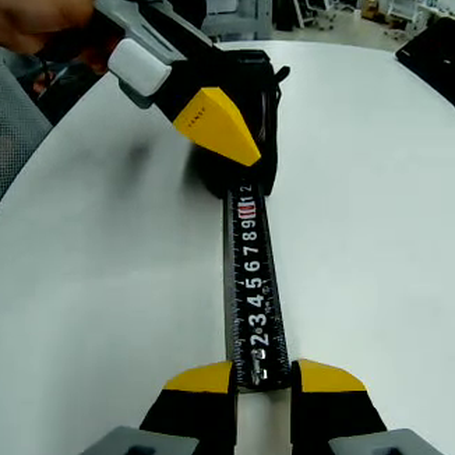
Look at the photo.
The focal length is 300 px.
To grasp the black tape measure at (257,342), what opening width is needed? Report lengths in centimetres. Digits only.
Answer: 2.3
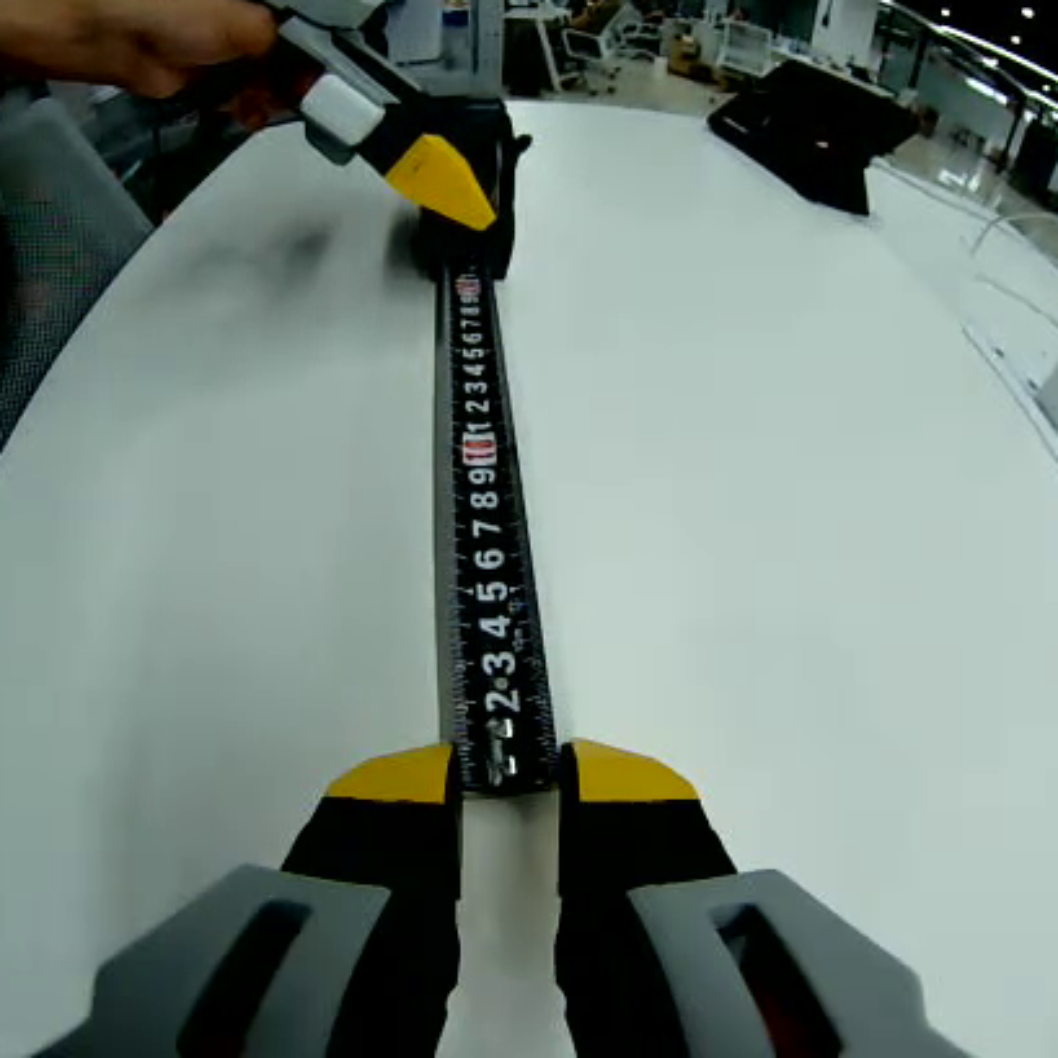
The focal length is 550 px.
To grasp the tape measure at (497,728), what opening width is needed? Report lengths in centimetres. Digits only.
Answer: 2.5
